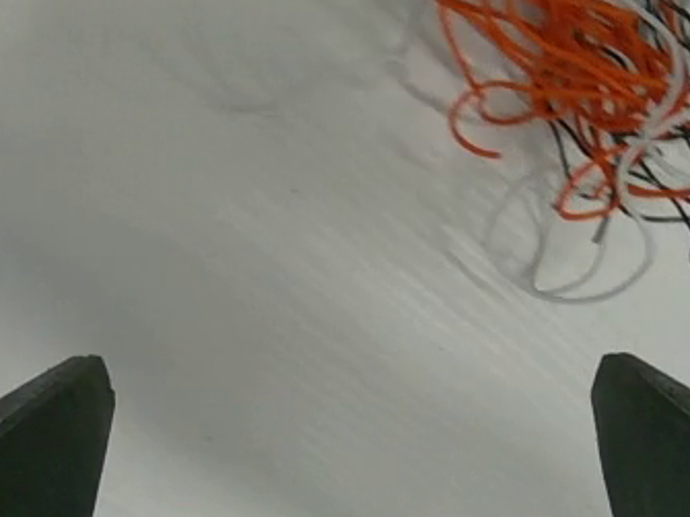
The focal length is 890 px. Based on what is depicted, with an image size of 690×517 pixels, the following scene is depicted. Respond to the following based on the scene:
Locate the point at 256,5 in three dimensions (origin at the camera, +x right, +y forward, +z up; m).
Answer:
(-0.025, 0.251, 0.071)

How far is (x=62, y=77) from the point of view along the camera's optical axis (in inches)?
9.71

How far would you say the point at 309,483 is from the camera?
274 mm

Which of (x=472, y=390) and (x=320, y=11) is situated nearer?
(x=320, y=11)

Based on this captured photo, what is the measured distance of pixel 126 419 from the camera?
0.263 meters

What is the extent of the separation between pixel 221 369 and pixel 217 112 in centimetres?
7.5

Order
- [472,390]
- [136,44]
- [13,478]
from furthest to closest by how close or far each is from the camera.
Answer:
[472,390], [136,44], [13,478]

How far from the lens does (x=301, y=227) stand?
26.2 centimetres

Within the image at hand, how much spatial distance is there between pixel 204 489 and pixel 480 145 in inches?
5.23

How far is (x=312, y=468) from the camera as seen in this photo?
0.898 ft

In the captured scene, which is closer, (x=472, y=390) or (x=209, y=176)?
(x=209, y=176)

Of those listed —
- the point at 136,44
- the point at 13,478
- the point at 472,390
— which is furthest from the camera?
the point at 472,390

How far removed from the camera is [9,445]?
4.19 inches

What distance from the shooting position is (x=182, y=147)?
0.833 ft

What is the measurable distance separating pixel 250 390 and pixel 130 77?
0.097m

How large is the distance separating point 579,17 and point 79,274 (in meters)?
0.159

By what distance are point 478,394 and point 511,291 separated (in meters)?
0.034

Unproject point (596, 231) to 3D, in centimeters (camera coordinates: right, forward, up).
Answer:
(7.8, 27.5, 0.8)

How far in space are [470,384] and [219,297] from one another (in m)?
0.082

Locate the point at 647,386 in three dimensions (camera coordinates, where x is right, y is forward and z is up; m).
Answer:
(0.042, 0.122, -0.018)

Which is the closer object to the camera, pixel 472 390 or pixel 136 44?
pixel 136 44

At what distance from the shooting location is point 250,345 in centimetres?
26.5

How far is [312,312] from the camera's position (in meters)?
0.266
